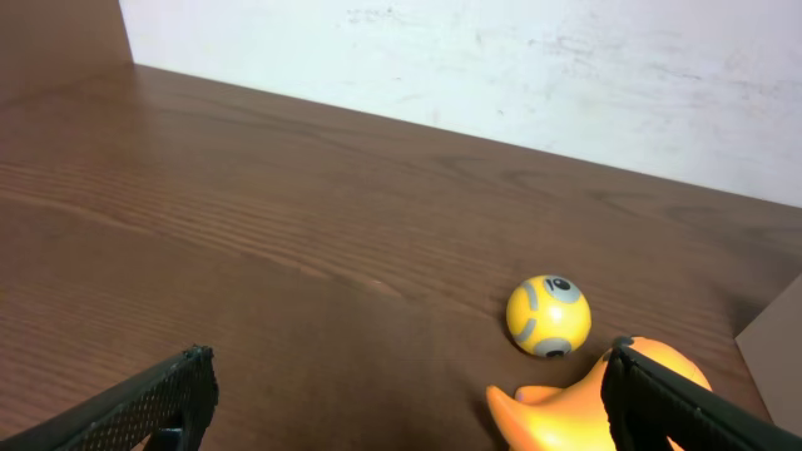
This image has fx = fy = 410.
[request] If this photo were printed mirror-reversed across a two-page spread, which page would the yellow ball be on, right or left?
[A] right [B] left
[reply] B
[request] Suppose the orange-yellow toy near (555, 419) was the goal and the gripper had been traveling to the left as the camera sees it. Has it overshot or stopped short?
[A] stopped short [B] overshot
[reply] B
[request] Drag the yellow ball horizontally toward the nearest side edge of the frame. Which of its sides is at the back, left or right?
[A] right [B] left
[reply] B
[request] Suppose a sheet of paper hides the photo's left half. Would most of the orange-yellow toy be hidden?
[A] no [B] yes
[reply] A
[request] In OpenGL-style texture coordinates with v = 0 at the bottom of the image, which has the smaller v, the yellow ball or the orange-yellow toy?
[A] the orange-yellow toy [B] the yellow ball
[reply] A
